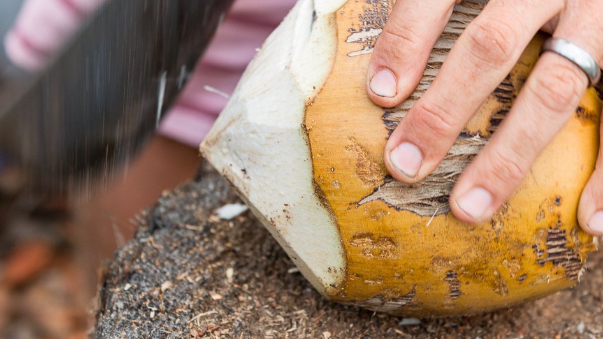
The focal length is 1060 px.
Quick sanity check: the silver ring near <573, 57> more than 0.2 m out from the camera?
Yes

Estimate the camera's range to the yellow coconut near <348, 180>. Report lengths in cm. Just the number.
42

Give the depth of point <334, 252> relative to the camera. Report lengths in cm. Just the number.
43

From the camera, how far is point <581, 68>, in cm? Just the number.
42

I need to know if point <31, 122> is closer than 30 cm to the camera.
No

